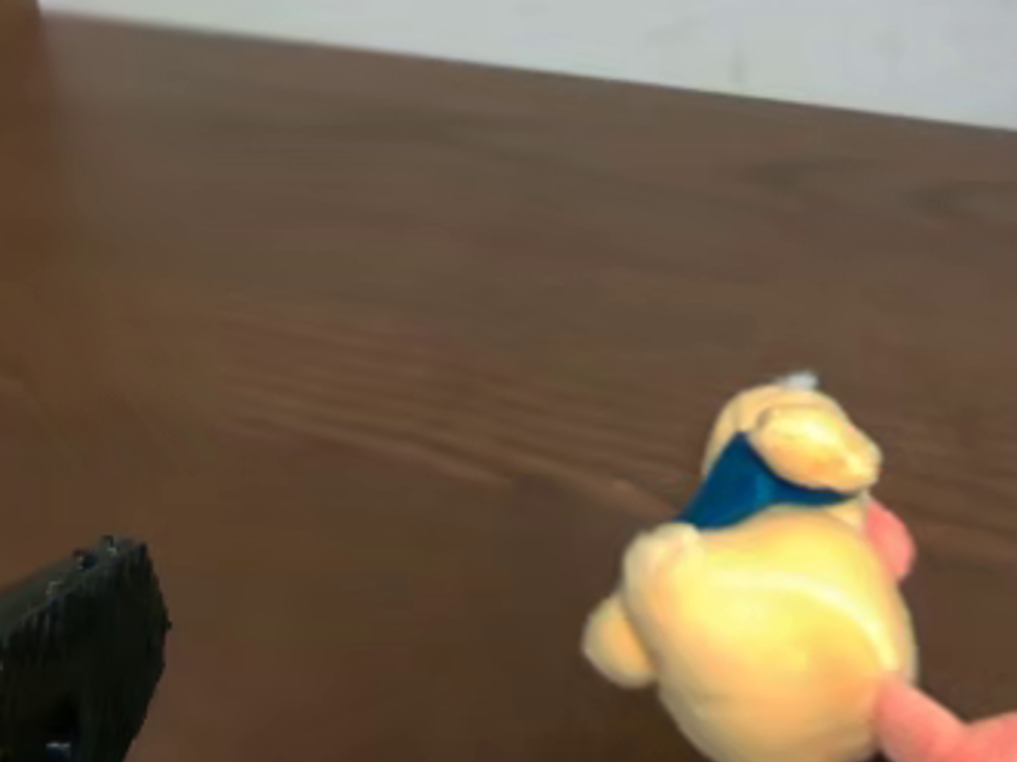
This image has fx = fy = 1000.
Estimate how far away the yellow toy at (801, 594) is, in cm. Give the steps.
Real size ≈ 6.6 cm
Edge pixels: (684, 516), (915, 671)
Size in the image = √((915 - 684)² + (671 - 516)²) = 278 px
Depth = focal length × real size / size in the image = 1000 × 6.6 / 278 = 23.7 cm
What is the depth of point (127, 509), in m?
0.32
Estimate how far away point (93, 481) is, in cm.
32.7
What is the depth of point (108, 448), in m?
0.34
